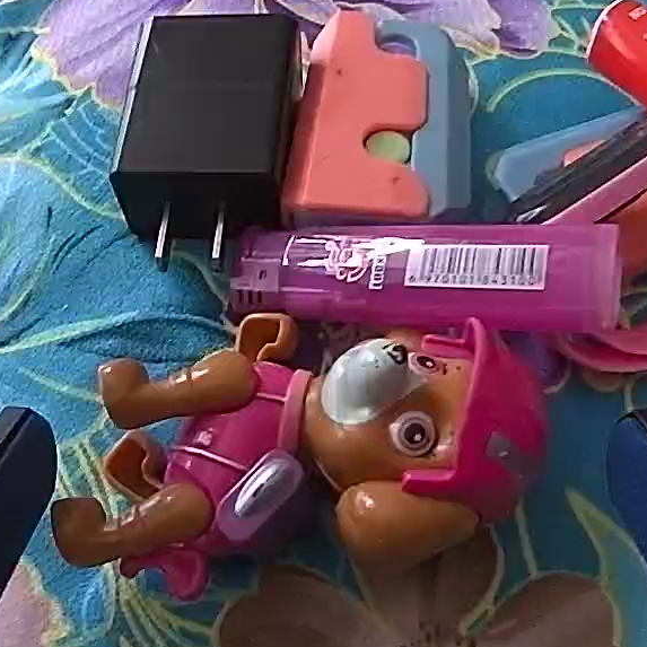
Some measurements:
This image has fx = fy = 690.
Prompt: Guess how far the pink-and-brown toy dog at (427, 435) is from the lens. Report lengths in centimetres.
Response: 10.5

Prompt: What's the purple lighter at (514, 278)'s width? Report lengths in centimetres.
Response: 1.9

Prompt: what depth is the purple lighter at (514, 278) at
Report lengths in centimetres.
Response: 11.7

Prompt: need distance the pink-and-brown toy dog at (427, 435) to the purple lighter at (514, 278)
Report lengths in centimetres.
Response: 3.1

